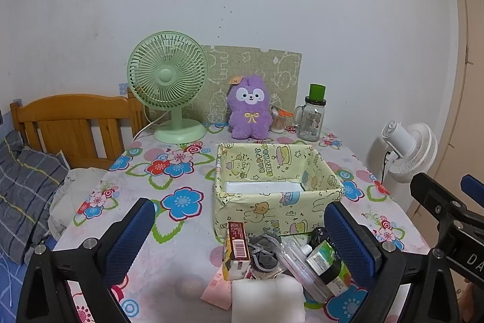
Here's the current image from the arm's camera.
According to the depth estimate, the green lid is 60.4 cm from the camera.
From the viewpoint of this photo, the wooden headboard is 67.6 cm away.
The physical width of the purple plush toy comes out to 12.5 cm.
